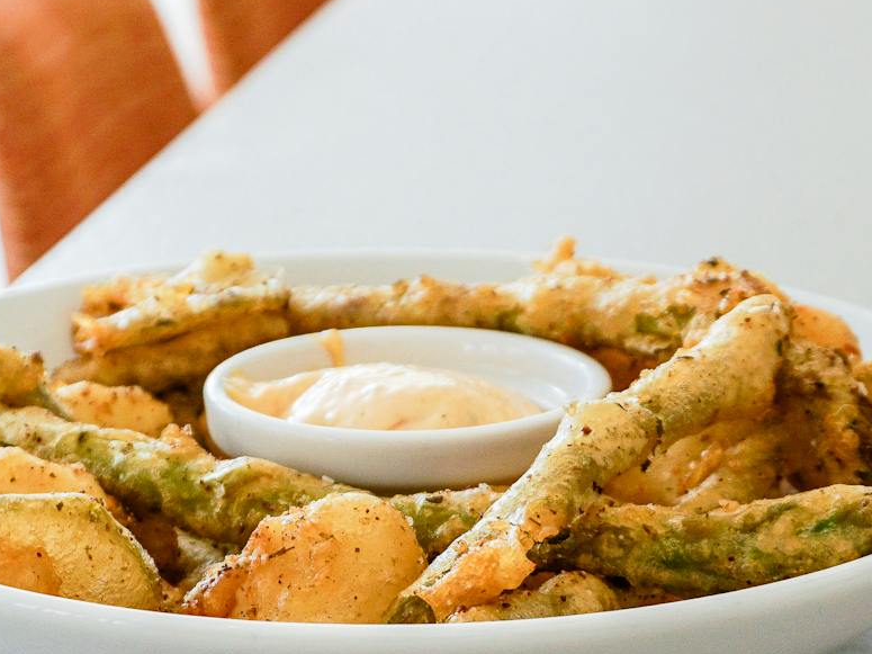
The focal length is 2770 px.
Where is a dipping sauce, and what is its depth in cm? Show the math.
Pixel: (381, 399)
Endpoints: (225, 388), (541, 410)
Apparent size = √((541 − 225)² + (410 − 388)²) = 317 px
Actual size ≈ 6.1 cm
Depth = focal length × actual size ÷ apparent size = 2770 × 6.1 ÷ 317 = 53.3 cm
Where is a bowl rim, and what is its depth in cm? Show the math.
Pixel: (401, 437)
Endpoints: (206, 400), (608, 388)
Apparent size = √((608 − 206)² + (400 − 388)²) = 402 px
Actual size ≈ 7.4 cm
Depth = focal length × actual size ÷ apparent size = 2770 × 7.4 ÷ 402 = 51.0 cm
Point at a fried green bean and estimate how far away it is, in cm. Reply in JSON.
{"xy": [169, 471], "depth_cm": 50.1}
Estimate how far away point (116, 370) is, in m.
0.57
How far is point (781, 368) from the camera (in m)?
0.51
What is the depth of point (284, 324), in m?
0.59
